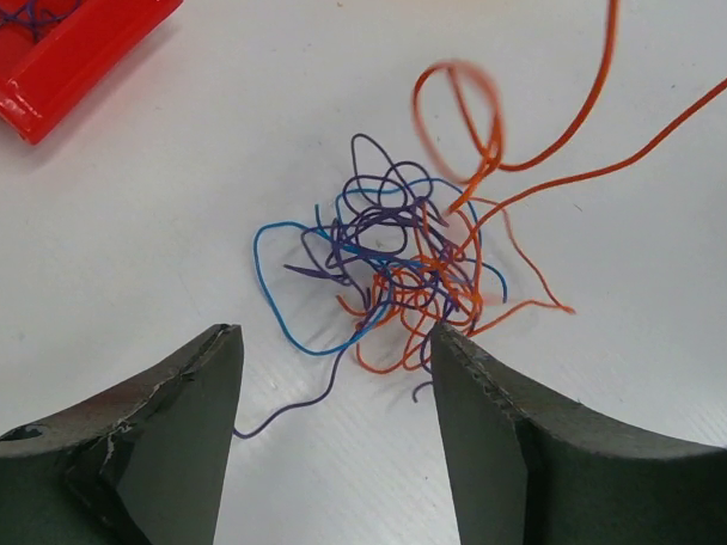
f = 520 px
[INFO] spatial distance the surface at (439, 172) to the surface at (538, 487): 27.3cm
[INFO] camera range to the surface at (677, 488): 4.6cm
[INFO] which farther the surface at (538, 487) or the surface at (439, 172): the surface at (439, 172)
